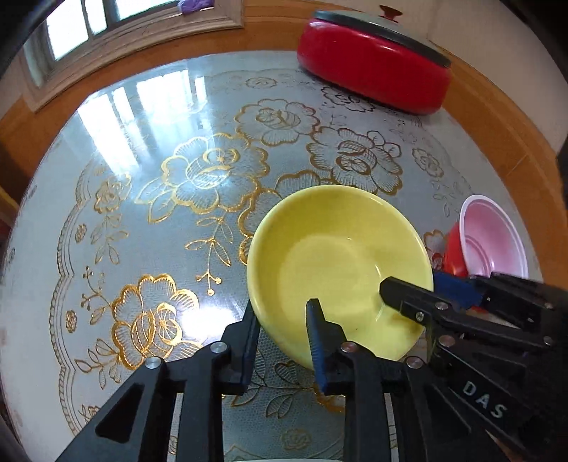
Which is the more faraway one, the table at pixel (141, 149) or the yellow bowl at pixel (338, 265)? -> the table
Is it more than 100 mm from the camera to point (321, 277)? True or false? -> true
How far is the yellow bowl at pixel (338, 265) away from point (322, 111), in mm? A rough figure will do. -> ~236 mm
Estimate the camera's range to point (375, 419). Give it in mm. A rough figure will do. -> ~42 mm
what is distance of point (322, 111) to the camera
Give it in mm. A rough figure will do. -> ~267 mm
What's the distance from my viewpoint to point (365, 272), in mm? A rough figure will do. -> ~158 mm
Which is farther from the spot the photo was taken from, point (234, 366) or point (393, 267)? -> point (393, 267)
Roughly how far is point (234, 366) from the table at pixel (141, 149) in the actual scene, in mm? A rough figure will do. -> ~272 mm
